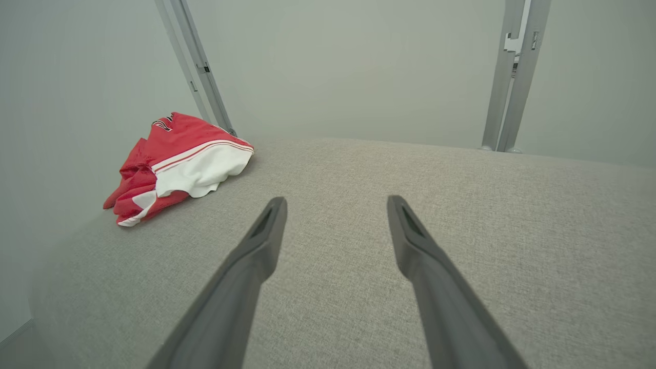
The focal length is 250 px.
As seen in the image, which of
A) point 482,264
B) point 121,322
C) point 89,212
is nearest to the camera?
point 482,264

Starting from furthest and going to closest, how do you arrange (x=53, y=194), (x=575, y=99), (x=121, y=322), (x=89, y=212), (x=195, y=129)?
(x=89, y=212) > (x=53, y=194) > (x=575, y=99) > (x=195, y=129) > (x=121, y=322)

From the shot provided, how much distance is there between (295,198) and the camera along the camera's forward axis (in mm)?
342

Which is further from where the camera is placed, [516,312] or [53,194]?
[53,194]

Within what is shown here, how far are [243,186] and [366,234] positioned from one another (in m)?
0.218

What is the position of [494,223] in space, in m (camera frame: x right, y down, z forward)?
(0.169, 0.039, 0.253)

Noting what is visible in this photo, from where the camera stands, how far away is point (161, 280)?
27.3 cm

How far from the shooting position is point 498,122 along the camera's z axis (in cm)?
61.5

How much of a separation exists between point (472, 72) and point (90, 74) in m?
0.956

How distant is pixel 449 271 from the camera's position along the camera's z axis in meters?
0.073

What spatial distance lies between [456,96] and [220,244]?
0.628 m

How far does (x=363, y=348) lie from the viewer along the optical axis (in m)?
0.184

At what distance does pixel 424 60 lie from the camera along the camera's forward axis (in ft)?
2.022

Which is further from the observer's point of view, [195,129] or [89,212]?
[89,212]

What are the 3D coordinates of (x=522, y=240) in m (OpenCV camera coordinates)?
(0.182, 0.053, 0.232)

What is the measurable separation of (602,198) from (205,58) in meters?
1.126

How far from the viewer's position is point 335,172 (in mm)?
384

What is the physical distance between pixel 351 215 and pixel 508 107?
0.541m

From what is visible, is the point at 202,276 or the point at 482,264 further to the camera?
the point at 202,276

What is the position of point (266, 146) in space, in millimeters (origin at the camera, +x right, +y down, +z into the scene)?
(-128, -81, 530)

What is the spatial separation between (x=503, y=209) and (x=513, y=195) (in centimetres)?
3.4

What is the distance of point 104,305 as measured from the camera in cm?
26.6

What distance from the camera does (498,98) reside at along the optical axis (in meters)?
0.588
